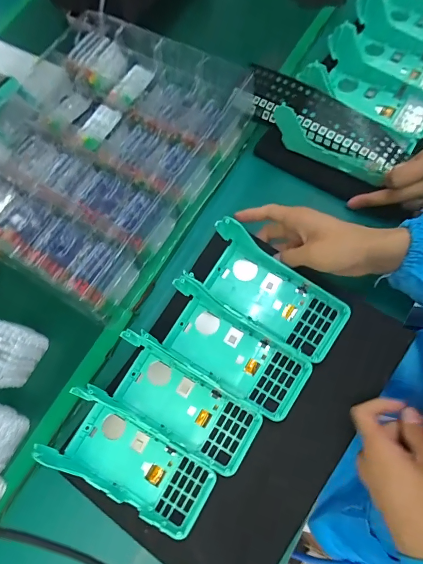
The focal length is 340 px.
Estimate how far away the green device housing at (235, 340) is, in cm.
38.0
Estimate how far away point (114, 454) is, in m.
0.346
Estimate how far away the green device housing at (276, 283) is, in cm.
37.1
